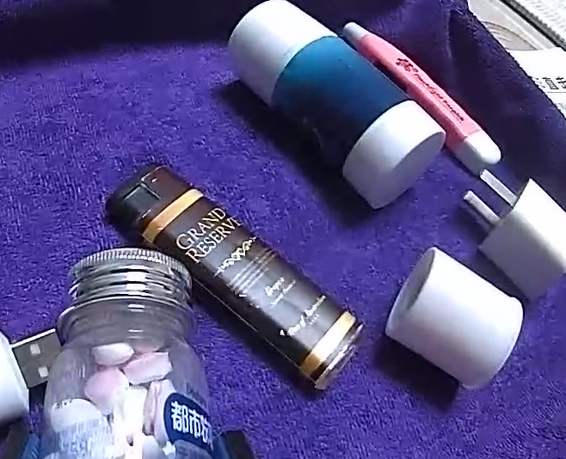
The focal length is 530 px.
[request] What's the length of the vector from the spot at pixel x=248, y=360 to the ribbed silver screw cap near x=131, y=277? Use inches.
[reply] 1.7
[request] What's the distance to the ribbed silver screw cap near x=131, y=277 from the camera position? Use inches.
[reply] 4.4
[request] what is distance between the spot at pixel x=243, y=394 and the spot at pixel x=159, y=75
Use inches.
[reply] 4.9
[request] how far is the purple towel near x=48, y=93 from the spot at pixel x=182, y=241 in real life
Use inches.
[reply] 3.4
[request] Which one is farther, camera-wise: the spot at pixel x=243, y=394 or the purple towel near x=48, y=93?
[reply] purple towel near x=48, y=93
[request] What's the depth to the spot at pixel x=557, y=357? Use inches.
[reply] 6.7
